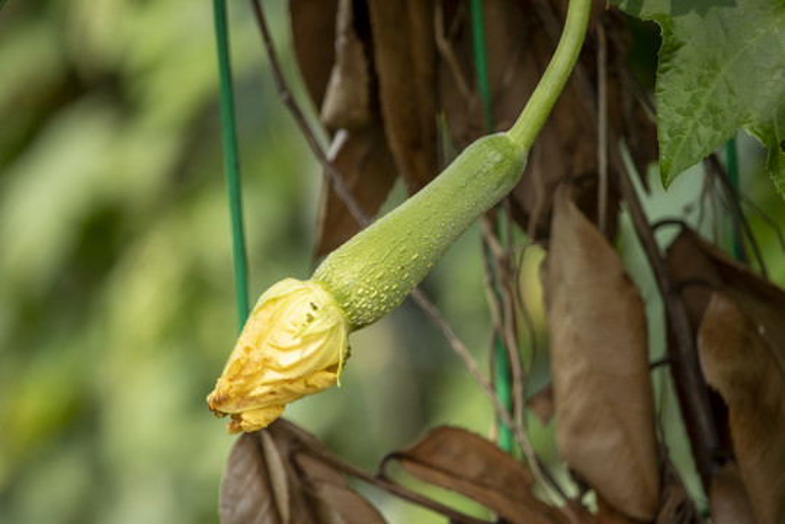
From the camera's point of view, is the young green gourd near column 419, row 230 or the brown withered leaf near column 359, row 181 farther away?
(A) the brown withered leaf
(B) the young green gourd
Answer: A
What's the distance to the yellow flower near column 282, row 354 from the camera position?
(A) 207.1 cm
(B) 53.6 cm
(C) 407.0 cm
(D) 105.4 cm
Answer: B
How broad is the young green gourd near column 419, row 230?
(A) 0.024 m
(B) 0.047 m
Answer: A
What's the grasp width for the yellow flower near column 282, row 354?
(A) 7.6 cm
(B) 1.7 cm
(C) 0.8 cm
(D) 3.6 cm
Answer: D
